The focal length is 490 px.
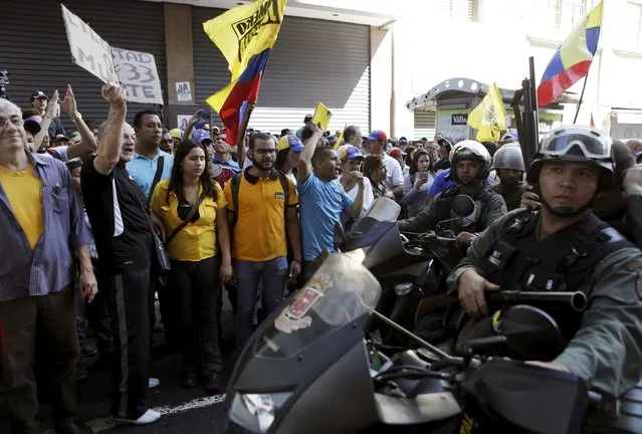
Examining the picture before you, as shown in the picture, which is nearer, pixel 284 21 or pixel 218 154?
pixel 218 154

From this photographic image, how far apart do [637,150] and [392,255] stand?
189 inches

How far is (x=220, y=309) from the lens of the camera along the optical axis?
16.9 feet

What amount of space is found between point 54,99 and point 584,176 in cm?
454

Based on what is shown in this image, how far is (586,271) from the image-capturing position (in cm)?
204

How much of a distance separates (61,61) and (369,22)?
1018 cm

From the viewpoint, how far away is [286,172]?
16.5 ft

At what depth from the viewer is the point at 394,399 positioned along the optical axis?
5.44 ft

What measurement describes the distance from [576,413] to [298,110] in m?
16.0

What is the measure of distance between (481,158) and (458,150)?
224mm

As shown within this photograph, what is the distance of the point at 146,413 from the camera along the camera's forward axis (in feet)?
12.1

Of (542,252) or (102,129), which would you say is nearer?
(542,252)

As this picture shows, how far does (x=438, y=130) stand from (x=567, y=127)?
13.6 m

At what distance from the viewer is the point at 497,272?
2365 millimetres

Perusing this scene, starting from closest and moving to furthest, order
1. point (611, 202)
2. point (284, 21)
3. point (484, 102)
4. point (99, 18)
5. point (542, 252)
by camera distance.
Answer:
point (542, 252) < point (611, 202) < point (484, 102) < point (99, 18) < point (284, 21)

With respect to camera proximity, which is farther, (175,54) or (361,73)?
(361,73)

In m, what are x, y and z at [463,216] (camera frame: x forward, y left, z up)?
(3.47, -1.02, 0.00)

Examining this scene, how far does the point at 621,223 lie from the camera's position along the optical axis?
2699mm

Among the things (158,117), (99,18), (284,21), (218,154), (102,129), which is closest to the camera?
(102,129)

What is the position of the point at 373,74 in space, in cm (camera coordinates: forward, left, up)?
(1798, -193, 525)

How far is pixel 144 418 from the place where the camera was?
365 cm

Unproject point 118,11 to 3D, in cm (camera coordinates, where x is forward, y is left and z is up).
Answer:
(1384, 577, 584)

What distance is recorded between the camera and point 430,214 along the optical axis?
4.29m
